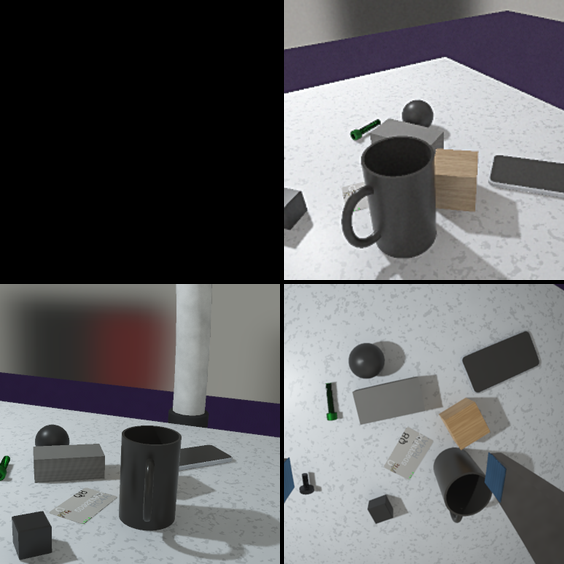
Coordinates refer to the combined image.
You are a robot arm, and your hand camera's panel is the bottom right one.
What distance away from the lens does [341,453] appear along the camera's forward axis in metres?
0.435

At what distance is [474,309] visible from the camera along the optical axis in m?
0.406

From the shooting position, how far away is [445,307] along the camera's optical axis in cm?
40.0

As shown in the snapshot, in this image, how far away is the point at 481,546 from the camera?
51.8cm

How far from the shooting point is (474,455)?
18.27 inches

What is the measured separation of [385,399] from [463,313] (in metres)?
0.200

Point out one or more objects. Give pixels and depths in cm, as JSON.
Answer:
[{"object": "bolt", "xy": [330, 403], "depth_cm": 40.0}, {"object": "ball", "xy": [366, 360], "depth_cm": 35.2}, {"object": "block", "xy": [388, 400], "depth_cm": 38.7}, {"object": "mug", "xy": [465, 488], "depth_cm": 44.0}, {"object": "phone", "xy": [500, 361], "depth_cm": 42.3}, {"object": "card", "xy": [408, 453], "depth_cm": 44.8}]

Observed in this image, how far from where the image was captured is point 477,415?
0.390m

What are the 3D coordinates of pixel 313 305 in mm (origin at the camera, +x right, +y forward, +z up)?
(-183, 373, 204)

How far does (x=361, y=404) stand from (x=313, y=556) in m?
0.377

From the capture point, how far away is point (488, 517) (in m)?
0.500

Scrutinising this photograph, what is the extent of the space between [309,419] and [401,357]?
19.4 centimetres

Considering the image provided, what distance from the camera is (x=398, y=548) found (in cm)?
49.5

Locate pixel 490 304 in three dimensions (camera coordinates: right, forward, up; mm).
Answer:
(123, 407, 208)

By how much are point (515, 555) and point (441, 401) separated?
0.419 metres
